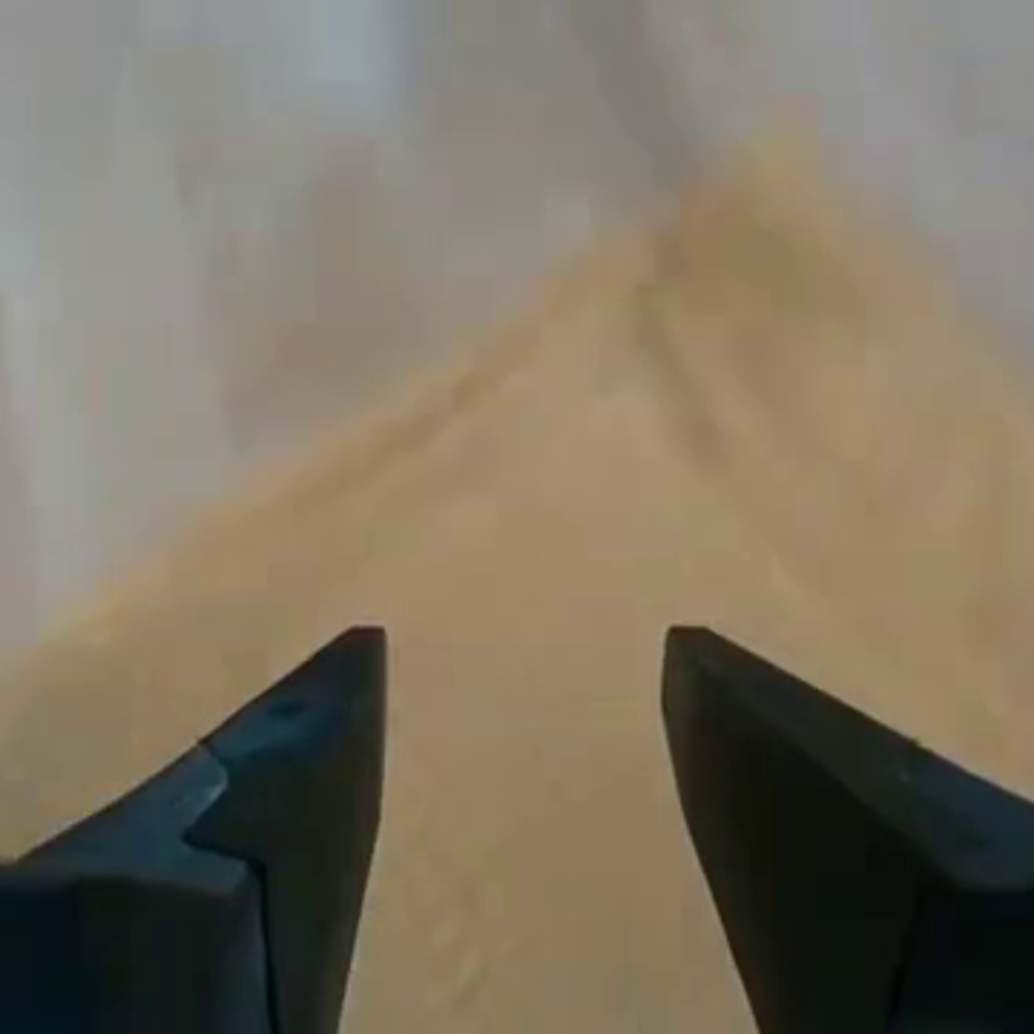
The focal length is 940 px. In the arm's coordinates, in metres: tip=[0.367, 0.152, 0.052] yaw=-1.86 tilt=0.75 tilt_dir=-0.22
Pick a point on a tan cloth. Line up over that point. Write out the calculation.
Tan cloth: at (742, 449)
Going straight down, the gripper lands at: (524, 756)
Offset right in the picture ~ 0.046 m
Offset up in the picture ~ 0.061 m
Picture right, in the arm's axes = (cos(yaw), sin(yaw)) = (cos(-1.86), sin(-1.86)) = (-0.285, -0.958)
Picture up, in the arm's axes = (-sin(yaw), cos(yaw)) = (0.958, -0.285)
Move = offset right * picture right + offset up * picture up = 0.046 * (-0.285, -0.958) + 0.061 * (0.958, -0.285) = (0.045, -0.061) m
Goal = tip + move = (0.367, 0.152) + (0.045, -0.061) = (0.412, 0.091) m
Length of the move = sqrt(0.045**2 + (-0.061)**2) = 0.076 m
Already lined up (within 0.02 m)? 0.076 >= 0.02, so no
